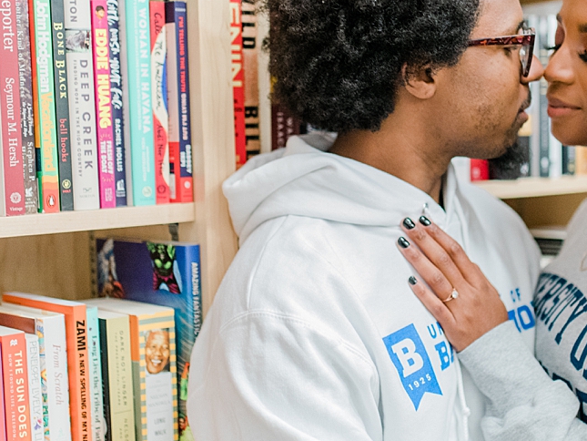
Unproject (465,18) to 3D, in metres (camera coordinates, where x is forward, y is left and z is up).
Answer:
(1.16, -0.21, 0.24)

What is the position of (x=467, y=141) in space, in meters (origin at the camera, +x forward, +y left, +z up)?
(1.23, -0.22, 0.10)

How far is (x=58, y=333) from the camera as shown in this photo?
3.62ft

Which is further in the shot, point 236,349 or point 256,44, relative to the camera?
point 256,44

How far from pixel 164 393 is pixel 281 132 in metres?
0.37

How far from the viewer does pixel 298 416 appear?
102cm

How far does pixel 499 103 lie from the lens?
1.21 metres

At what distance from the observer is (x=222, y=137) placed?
1.18 metres

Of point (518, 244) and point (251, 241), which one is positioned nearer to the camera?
point (251, 241)

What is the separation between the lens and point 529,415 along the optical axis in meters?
1.11

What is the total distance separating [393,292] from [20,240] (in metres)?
0.52

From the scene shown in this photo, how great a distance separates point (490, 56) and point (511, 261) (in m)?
0.31

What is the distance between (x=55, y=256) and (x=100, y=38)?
37 centimetres

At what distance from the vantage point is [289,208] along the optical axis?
1.12 metres

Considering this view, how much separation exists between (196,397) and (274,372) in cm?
14

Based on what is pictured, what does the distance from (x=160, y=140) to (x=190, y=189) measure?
7 centimetres

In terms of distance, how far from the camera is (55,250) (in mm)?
1360

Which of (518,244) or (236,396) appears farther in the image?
(518,244)

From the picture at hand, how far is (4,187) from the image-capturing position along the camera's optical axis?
1045mm

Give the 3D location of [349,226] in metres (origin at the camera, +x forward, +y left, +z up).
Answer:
(1.16, -0.07, -0.01)

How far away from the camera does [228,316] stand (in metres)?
1.07
